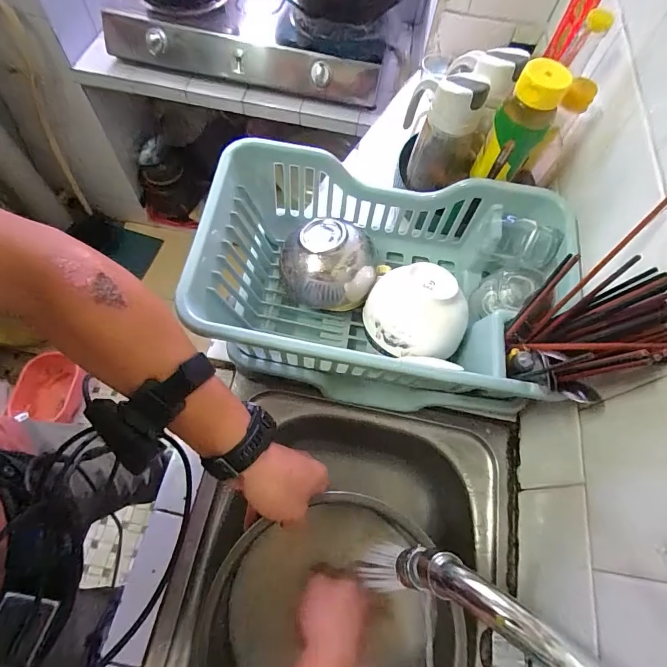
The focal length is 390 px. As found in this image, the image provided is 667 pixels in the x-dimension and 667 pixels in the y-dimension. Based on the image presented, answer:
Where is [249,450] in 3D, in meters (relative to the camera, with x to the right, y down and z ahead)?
(-0.071, 0.098, 0.326)

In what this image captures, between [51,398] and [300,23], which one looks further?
[51,398]

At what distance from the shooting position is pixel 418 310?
0.456 metres

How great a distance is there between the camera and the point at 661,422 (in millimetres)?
323

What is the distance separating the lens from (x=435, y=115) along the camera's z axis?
496 millimetres

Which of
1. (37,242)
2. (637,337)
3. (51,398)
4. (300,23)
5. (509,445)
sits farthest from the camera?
(51,398)

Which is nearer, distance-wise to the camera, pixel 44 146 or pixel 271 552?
pixel 271 552

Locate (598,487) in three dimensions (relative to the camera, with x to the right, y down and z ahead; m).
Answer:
(0.255, 0.148, 0.375)

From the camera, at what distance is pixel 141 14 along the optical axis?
0.962 m

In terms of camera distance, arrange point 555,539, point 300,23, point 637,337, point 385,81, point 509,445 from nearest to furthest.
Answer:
point 637,337, point 555,539, point 509,445, point 300,23, point 385,81

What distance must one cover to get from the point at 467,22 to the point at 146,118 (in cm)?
107.4

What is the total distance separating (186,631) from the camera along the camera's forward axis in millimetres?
433

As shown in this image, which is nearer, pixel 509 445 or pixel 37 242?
pixel 37 242

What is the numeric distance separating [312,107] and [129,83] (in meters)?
0.479

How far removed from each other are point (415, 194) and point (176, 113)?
1.139 m

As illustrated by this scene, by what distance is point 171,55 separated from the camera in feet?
3.305

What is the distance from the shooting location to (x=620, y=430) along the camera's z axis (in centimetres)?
36.4

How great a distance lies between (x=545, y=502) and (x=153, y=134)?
61.64 inches

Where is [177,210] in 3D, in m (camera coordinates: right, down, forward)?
(-0.577, -0.455, 1.445)

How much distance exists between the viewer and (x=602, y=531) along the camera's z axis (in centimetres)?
35.6

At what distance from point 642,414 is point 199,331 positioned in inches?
16.32

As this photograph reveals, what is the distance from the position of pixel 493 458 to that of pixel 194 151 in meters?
1.392

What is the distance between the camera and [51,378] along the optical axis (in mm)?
1307
